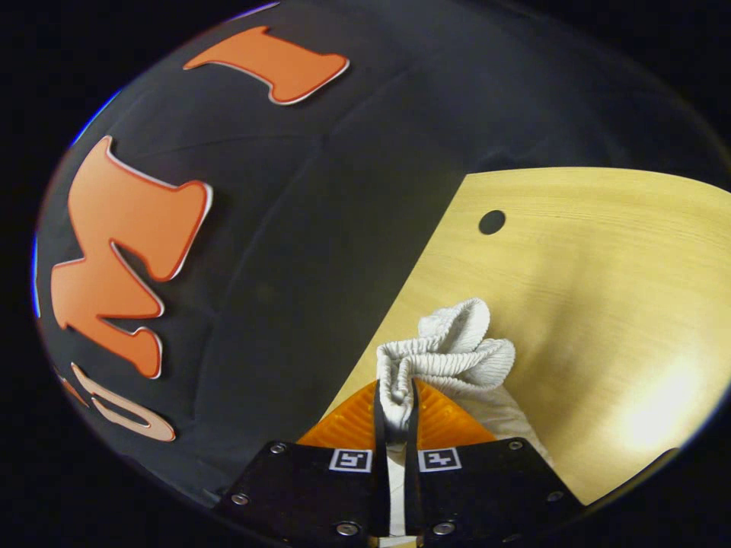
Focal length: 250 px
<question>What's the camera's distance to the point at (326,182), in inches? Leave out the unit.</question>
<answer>16.6</answer>
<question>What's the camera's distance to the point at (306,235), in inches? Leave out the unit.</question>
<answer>17.5</answer>
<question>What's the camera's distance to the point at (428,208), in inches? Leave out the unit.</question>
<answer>21.2</answer>
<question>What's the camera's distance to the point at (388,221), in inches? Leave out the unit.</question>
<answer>20.3</answer>
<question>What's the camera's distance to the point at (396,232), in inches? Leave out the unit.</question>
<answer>20.9</answer>
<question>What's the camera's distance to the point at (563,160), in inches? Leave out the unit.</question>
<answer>15.4</answer>
